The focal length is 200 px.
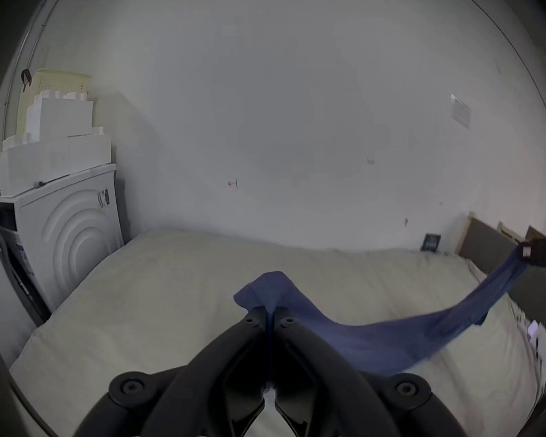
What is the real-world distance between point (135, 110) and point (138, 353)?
105.6cm

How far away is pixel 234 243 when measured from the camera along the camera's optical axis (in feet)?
3.121

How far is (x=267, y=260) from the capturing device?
2.721 feet

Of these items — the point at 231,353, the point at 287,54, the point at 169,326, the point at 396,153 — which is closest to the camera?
the point at 231,353

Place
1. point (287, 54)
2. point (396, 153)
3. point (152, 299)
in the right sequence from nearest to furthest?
point (152, 299) → point (287, 54) → point (396, 153)

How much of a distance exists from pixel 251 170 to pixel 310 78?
52.5cm

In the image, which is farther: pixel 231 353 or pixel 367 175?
pixel 367 175

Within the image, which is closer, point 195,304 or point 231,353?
point 231,353

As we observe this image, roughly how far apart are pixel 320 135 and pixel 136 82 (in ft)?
3.285

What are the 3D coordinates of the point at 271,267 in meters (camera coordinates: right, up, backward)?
(-0.005, -0.199, -0.782)

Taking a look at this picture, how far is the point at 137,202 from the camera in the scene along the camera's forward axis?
899 millimetres

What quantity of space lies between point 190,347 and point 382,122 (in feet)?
3.892

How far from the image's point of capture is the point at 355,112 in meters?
0.801

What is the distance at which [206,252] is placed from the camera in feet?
2.718

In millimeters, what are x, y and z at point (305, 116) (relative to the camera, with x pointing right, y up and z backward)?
(148, 467, -806)

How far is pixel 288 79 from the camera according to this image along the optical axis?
0.745m

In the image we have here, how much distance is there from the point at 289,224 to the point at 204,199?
0.436 m

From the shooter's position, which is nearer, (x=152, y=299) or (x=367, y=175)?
(x=152, y=299)

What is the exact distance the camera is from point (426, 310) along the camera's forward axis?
20.45 inches

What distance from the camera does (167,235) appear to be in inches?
36.61

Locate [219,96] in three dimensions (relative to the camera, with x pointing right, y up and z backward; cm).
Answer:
(-24.2, 56.1, -75.8)

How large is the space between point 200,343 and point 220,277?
0.967ft

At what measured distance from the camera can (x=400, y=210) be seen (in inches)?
38.07
